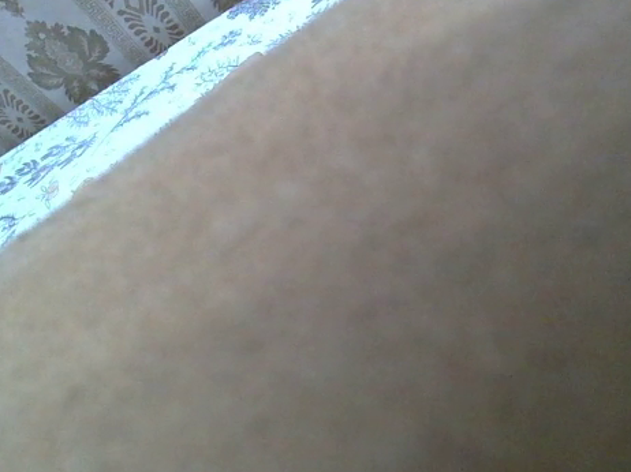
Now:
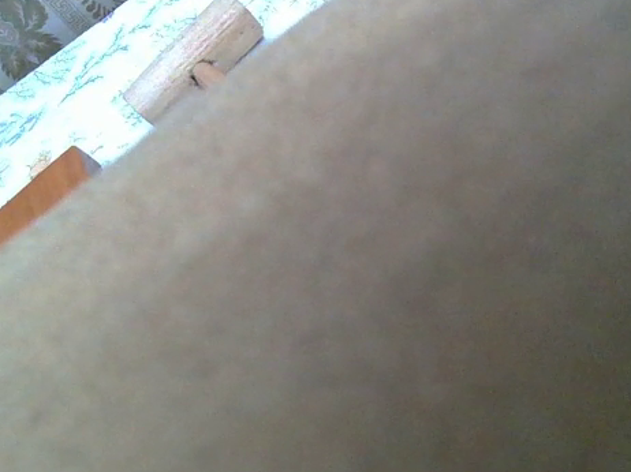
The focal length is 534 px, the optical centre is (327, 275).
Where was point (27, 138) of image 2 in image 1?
[76, 164]
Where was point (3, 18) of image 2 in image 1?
[69, 49]
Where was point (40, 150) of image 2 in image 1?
[85, 177]
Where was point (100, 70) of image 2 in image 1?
[147, 106]
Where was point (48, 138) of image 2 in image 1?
[93, 166]
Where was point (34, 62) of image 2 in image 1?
[94, 89]
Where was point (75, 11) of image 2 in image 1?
[134, 46]
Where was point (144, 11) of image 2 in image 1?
[193, 53]
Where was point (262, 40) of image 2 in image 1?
hidden
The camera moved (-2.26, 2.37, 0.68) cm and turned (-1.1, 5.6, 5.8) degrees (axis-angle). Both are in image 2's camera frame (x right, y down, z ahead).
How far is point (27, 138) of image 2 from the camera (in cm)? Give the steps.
In image 1: (76, 164)
Lens distortion: small
Corrected for the turn = (76, 164) rotated by (1.1, -5.6, -5.8) degrees = (-3, 177)
Parallax in y = 177 - 138 = 39 px
Pixels from centre = 177 - 275 = -98 px
Depth = (focal length * move down - pixels from centre * move ahead) / parallax = (534 * 2.37 - (-98) * 0.68) / 39 = (1265.58 - (-66.64)) / 39 = 1332.22 / 39 = 34.2 cm
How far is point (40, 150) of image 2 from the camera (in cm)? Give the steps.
In image 1: (85, 177)
Lens distortion: small
Corrected for the turn = (85, 177) rotated by (1.1, -5.6, -5.8) degrees = (8, 190)
Parallax in y = 190 - 150 = 40 px
Pixels from centre = 190 - 275 = -85 px
Depth = (focal length * move down - pixels from centre * move ahead) / parallax = (534 * 2.37 - (-85) * 0.68) / 40 = (1265.58 - (-57.8)) / 40 = 1323.38 / 40 = 33.1 cm
